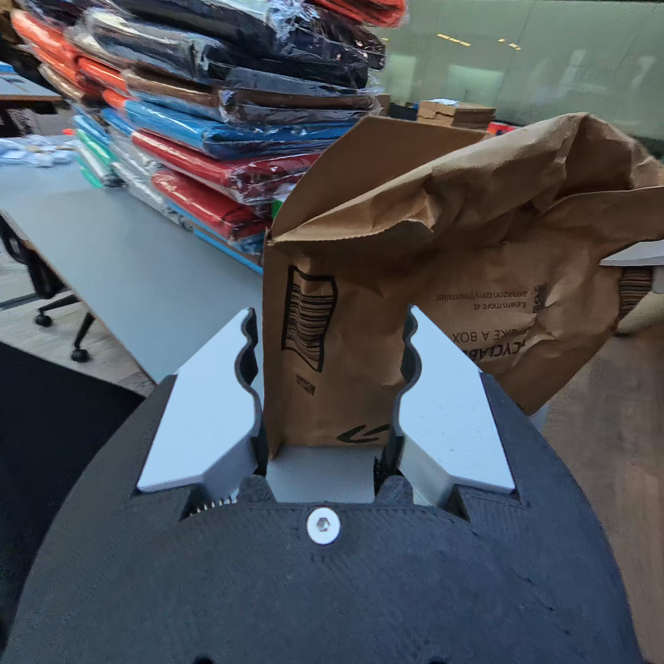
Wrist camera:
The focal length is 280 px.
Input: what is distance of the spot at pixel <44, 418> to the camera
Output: 262 millimetres.
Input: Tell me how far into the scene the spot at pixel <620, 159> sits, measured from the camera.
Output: 185 millimetres.
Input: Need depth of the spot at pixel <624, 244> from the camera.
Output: 244 millimetres.
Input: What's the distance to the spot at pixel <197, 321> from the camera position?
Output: 469 millimetres.
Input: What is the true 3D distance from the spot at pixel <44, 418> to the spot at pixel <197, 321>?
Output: 235 millimetres.
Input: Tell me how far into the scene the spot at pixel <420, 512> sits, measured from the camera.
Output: 52 millimetres.
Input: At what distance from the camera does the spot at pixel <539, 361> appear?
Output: 264 millimetres.
